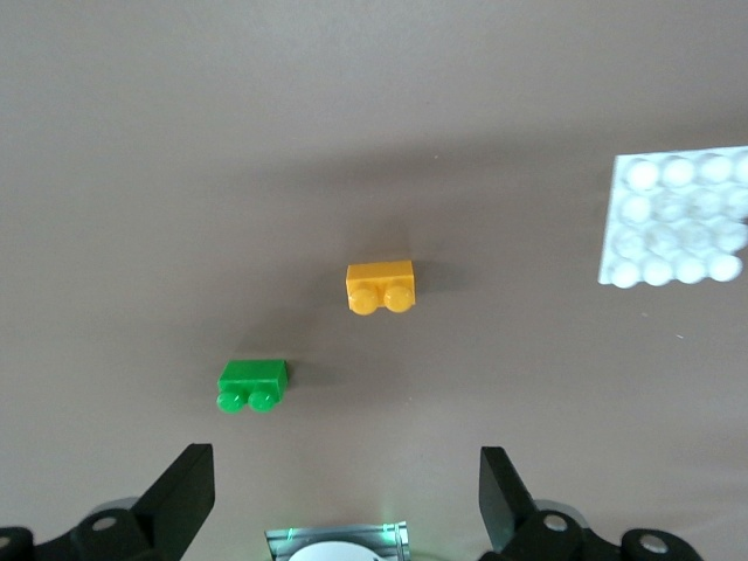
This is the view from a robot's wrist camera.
Pick true or false: the green brick at pixel (254, 386) is to the left of the yellow block at pixel (381, 288).
A. true
B. false
A.
Which way should I push the green brick at pixel (254, 386) to get it farther from the yellow block at pixel (381, 288): right or left, from the camera's view?
A. left
B. right
A.
Which is safer from a crop that removes the top part of the photo, the yellow block at pixel (381, 288) or the green brick at pixel (254, 386)?
A. the green brick
B. the yellow block
A.
